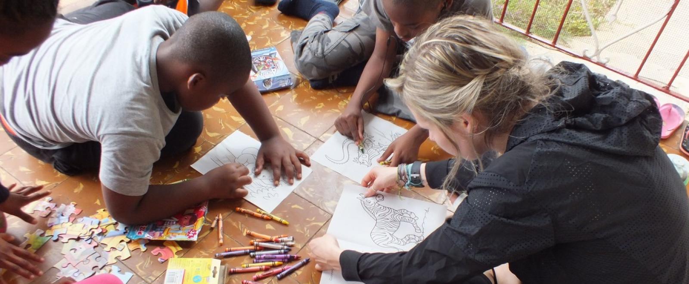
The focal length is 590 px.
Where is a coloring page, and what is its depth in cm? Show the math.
Pixel: (248, 158)
Endpoints: (213, 147), (288, 194)
Apparent size = √((288 − 213)² + (194 − 147)²) = 89 px
Real size ≈ 20.6 cm
Distance = focal length × real size / apparent size = 590 × 20.6 / 89 = 136.6 cm
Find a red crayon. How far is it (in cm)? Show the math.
Pixel: (249, 270)
Endpoints: (228, 271), (269, 267)
Apparent size = √((269 − 228)² + (271 − 267)²) = 41 px
Real size ≈ 8.2 cm
Distance = focal length × real size / apparent size = 590 × 8.2 / 41 = 118.0 cm
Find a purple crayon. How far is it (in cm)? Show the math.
Pixel: (277, 257)
Endpoints: (256, 257), (300, 257)
Apparent size = 300 − 256 = 44 px
Real size ≈ 9.0 cm
Distance = focal length × real size / apparent size = 590 × 9.0 / 44 = 120.7 cm
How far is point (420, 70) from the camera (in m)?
0.921
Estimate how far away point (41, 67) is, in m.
1.112
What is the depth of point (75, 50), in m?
1.112
